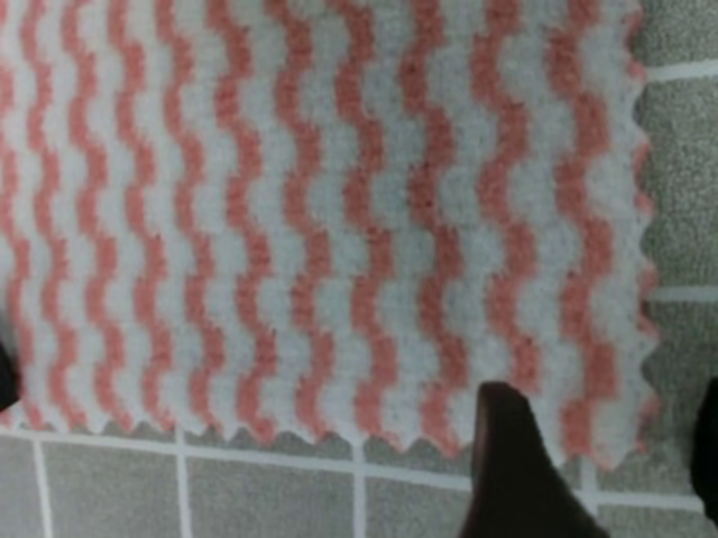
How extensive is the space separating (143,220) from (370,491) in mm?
84

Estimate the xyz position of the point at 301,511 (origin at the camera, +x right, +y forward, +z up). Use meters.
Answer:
(-0.011, 0.157, -0.051)

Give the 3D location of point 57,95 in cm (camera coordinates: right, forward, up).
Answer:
(-7.3, 17.4, 4.9)

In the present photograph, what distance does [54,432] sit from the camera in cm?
18.7

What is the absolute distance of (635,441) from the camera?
12.6 centimetres

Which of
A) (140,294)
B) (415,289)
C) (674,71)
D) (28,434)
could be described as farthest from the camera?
(28,434)

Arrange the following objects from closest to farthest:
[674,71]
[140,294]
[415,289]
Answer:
1. [674,71]
2. [415,289]
3. [140,294]

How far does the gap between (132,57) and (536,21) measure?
9.4cm

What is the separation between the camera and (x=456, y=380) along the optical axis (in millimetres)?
138

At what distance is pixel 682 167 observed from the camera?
0.393 ft

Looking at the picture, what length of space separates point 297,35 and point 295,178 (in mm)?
30

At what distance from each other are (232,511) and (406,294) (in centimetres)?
7.0

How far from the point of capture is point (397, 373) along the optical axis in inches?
5.63

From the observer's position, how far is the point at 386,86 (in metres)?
0.139

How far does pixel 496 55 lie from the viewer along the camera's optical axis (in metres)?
0.130

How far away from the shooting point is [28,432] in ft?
0.627

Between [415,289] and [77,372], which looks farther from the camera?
[77,372]

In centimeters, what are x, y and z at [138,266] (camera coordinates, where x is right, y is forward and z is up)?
(-5.1, 16.9, 0.6)

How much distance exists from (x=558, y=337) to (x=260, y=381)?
2.61 inches

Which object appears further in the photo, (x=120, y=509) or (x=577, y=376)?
(x=120, y=509)

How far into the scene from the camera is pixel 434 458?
0.143 meters

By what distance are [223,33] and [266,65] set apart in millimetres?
13
